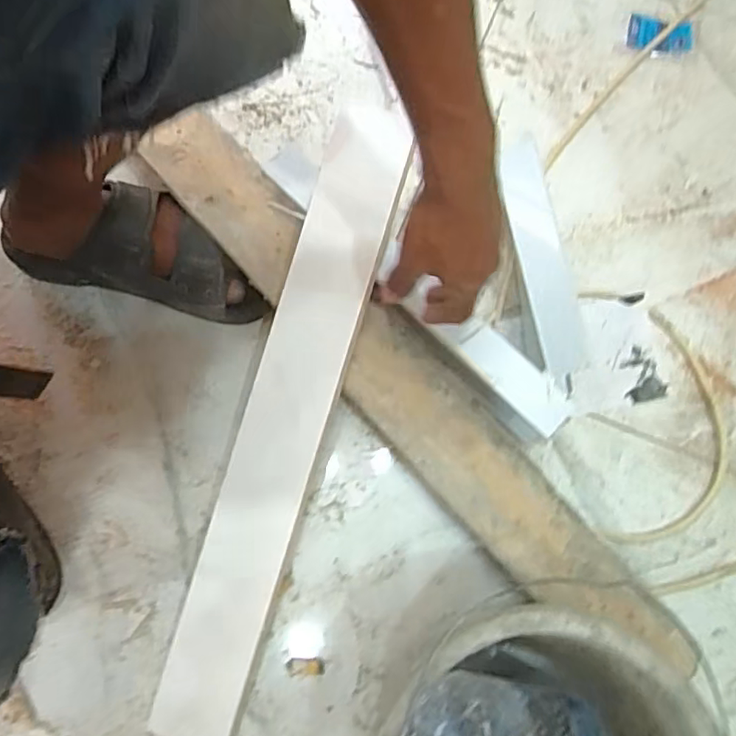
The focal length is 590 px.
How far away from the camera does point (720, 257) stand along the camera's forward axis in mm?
610

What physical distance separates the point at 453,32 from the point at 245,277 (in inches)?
12.99

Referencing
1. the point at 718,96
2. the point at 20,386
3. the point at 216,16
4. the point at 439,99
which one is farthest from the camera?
the point at 718,96

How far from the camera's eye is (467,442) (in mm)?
537

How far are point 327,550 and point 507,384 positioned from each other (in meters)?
0.224

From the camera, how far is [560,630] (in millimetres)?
386

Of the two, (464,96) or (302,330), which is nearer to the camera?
(464,96)

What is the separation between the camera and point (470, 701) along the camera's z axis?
0.342m

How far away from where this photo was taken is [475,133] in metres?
0.316

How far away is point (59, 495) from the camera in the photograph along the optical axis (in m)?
0.552

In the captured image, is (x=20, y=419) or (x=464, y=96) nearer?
(x=464, y=96)

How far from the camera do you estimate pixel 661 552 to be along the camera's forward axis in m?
0.542

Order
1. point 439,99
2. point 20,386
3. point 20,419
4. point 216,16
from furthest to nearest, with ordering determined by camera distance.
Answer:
1. point 20,419
2. point 20,386
3. point 439,99
4. point 216,16

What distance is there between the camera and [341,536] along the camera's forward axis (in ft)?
1.792

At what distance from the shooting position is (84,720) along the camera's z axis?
1.681 ft

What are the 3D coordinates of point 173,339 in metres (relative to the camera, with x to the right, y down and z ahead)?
(-0.194, -0.028, 0.590)

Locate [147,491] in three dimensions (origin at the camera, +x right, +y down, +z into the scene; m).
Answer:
(-0.206, 0.116, 0.554)

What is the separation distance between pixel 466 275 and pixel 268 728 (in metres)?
0.418

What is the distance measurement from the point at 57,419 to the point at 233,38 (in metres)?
0.419

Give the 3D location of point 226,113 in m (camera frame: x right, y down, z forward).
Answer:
(-0.154, -0.276, 0.643)

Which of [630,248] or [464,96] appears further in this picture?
[630,248]

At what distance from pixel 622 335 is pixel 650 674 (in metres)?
0.314

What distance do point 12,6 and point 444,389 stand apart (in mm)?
412
